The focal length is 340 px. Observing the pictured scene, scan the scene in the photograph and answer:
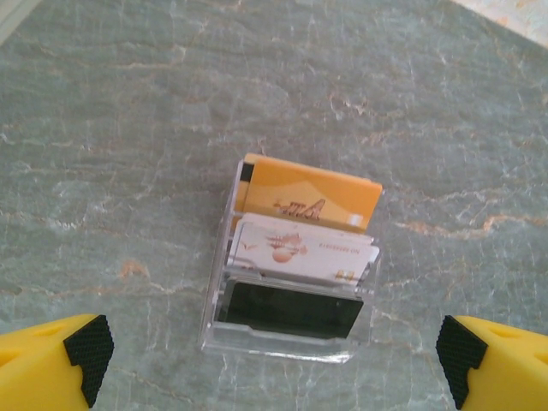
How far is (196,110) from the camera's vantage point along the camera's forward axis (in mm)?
287

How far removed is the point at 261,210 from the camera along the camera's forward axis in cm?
22.0

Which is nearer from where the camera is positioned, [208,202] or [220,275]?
[220,275]

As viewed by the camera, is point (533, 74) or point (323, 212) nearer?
point (323, 212)

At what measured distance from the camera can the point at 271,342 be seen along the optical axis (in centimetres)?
23.7

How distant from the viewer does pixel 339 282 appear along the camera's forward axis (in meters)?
0.226

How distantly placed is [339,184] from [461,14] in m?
0.346

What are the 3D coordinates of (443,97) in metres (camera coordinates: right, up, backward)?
(0.185, 0.116, -0.356)

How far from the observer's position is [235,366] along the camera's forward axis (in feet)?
0.758

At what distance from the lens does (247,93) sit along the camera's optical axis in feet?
0.997

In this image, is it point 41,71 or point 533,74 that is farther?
point 533,74

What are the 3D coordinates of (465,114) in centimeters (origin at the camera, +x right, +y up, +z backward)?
(20.8, 9.8, -35.6)

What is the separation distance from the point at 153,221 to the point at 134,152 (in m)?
0.058

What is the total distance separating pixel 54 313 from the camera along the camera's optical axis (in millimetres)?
218

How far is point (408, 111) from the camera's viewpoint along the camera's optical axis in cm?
33.9

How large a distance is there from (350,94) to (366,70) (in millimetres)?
39

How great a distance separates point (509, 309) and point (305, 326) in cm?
20.4

